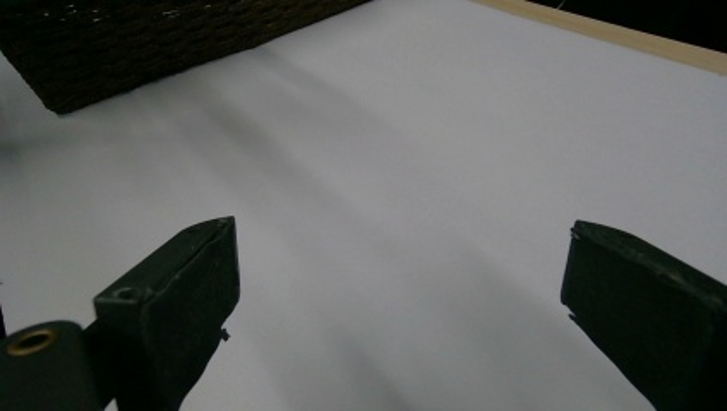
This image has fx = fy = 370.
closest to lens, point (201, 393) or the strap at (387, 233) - not in the image
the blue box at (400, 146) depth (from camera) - not visible
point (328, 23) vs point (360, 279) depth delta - 22 centimeters
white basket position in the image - no white basket visible
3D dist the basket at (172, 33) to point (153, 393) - 36 centimeters
